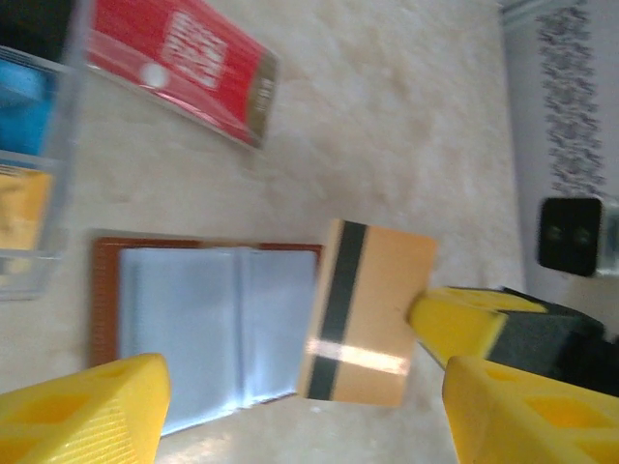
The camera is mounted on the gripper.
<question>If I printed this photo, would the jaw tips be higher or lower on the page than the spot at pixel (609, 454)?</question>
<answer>higher</answer>
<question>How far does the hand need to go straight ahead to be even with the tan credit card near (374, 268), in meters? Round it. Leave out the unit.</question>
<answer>0.08</answer>
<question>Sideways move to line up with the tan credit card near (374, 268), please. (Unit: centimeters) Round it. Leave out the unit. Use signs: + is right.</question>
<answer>3</answer>
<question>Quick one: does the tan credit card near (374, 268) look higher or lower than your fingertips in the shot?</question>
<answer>higher</answer>
